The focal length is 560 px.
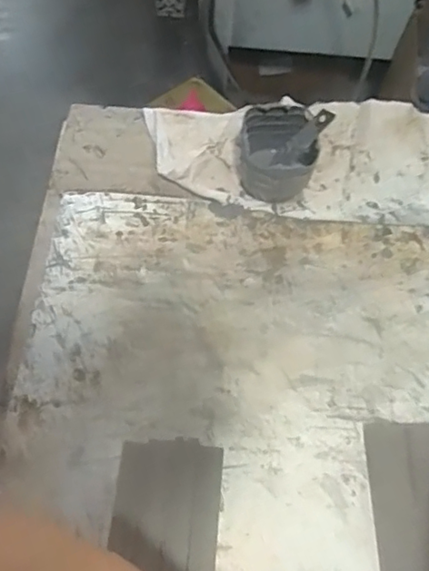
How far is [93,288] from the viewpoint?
45.8 centimetres

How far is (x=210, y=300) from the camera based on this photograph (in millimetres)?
456

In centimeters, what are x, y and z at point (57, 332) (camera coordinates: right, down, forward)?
(-12.1, 3.7, 43.9)

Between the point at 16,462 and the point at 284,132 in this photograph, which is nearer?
the point at 16,462

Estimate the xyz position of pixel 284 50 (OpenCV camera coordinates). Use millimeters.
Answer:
(182, -615, 1469)

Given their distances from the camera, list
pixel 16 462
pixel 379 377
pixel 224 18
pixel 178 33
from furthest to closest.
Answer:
1. pixel 178 33
2. pixel 224 18
3. pixel 379 377
4. pixel 16 462

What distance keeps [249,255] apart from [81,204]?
15.5 cm

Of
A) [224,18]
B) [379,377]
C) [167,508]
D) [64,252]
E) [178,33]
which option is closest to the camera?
[167,508]

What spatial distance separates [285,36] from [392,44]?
26.8cm

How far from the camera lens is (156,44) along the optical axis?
6.385ft

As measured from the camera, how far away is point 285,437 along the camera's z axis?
405 millimetres

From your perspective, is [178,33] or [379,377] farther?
[178,33]

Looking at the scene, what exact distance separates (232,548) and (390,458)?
12.7 cm

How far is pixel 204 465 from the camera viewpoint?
0.331 meters

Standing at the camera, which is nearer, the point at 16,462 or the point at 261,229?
the point at 16,462

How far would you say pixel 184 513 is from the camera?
0.318m

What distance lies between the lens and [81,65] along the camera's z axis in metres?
1.994

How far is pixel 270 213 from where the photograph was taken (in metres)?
0.496

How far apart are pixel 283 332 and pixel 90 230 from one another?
0.612 ft

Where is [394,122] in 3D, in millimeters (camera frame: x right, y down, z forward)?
(176, -160, 546)

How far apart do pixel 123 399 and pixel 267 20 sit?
48.54 inches

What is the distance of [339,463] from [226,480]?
82 mm

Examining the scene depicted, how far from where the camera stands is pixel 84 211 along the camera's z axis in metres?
0.495
